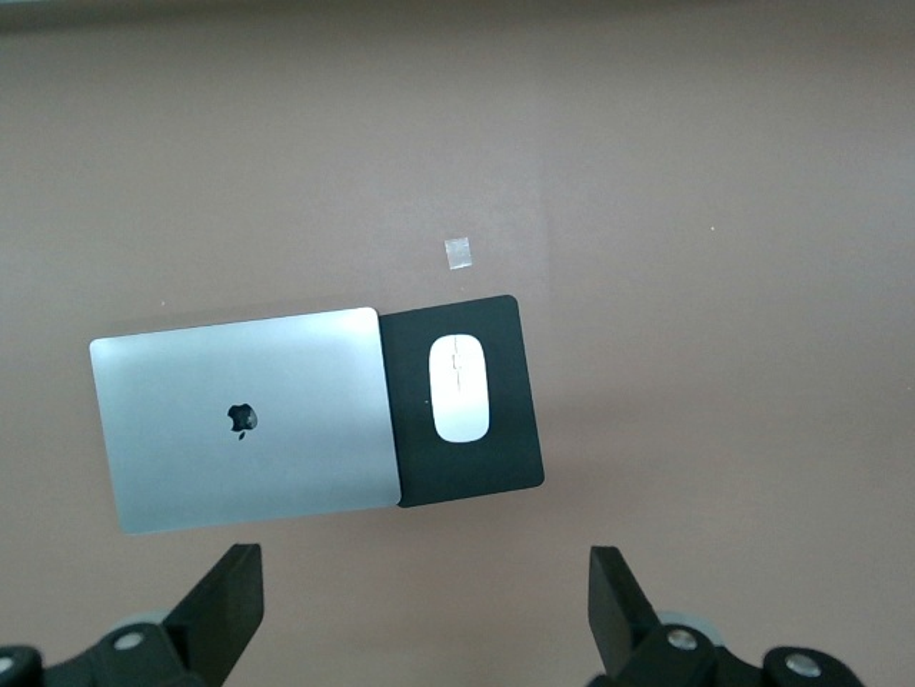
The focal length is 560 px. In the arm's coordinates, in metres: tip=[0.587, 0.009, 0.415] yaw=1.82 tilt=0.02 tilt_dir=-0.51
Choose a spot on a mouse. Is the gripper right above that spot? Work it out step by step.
Mouse: pixel (459, 387)
Spot straight below the gripper: (458, 368)
Offset right in the image ≈ 0.001 m
Offset up in the image ≈ -0.020 m
Image right, in the arm's axes = (cos(yaw), sin(yaw)) = (cos(1.82), sin(1.82)) = (-0.247, 0.969)
Image up, in the arm's axes = (-sin(yaw), cos(yaw)) = (-0.969, -0.247)
Move = offset right × image right + offset up × image up = 0.001 × (-0.247, 0.969) + (-0.020) × (-0.969, -0.247) = (0.019, 0.006) m
Goal = tip + move = (0.587, 0.009) + (0.019, 0.006) = (0.606, 0.015) m
Distance to move = √(0.019² + 0.006²) = 0.01992 m
Lined up (within 0.02 m)? 0.01992 < 0.02, so yes
